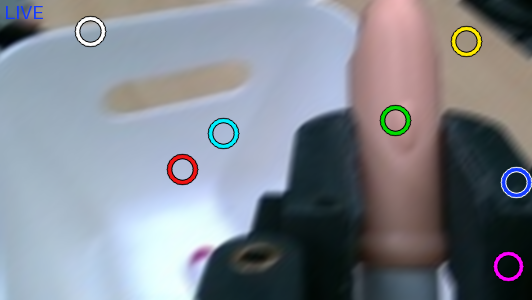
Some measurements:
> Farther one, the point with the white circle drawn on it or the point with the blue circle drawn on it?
The point with the white circle drawn on it.
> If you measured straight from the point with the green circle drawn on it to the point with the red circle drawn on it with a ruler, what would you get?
Around 288mm.
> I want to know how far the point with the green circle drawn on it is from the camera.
Around 99mm.
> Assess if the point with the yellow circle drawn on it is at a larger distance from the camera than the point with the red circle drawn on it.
Yes.
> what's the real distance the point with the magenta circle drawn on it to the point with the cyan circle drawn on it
Around 306mm.
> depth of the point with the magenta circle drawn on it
Around 72mm.
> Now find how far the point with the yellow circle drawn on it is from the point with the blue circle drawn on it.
Around 513mm.
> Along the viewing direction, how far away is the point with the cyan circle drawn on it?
Around 372mm.
